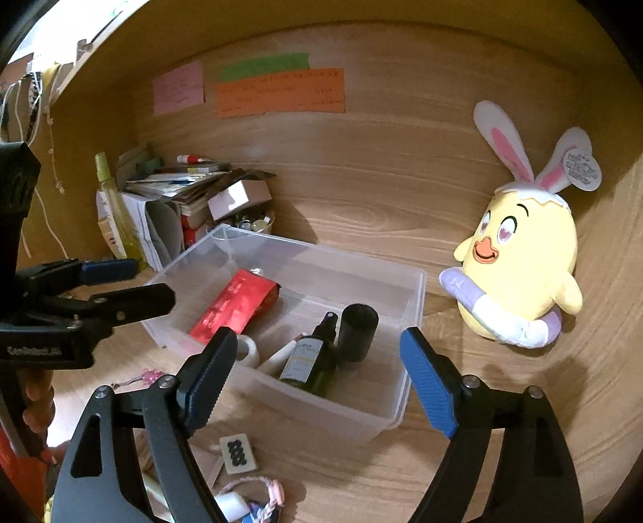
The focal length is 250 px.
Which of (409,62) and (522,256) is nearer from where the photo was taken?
(522,256)

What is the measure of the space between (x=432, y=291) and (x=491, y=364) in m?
0.13

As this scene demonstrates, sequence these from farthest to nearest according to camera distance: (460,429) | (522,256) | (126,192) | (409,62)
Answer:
(126,192) > (409,62) > (522,256) > (460,429)

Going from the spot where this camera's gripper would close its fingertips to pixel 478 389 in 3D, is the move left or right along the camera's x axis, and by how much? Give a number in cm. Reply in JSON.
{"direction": "right", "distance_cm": 5.2}

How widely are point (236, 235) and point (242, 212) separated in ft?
0.24

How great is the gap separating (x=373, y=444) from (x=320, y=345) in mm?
102

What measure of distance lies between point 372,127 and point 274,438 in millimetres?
362

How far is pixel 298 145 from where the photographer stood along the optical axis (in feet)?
1.08

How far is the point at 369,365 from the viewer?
0.765ft

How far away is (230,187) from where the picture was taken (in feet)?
1.07

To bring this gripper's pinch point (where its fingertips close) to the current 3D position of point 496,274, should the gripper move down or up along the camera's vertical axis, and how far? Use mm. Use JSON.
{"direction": "up", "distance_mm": 29}

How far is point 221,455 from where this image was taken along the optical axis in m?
0.16

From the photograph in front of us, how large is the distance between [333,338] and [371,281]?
0.08 metres

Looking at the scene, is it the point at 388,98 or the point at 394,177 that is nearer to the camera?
the point at 388,98

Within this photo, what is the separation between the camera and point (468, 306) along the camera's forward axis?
0.663 feet

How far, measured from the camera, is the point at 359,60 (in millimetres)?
230

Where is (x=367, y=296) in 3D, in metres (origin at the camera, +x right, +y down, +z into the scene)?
(0.058, 0.033, 0.280)

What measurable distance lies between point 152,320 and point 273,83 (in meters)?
0.34

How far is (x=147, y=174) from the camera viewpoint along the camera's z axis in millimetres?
372

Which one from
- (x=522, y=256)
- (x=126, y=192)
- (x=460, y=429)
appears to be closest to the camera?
(x=460, y=429)

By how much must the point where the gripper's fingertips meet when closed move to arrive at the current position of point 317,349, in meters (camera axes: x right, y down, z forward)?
(-0.001, 0.032, 0.070)

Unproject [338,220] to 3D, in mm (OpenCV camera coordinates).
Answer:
(34, -72, 378)

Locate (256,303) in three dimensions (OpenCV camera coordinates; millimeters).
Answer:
(-67, 41, 270)

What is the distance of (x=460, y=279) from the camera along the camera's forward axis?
221mm

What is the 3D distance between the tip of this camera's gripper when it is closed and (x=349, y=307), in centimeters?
5.0

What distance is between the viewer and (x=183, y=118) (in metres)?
0.35

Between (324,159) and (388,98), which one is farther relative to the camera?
(324,159)
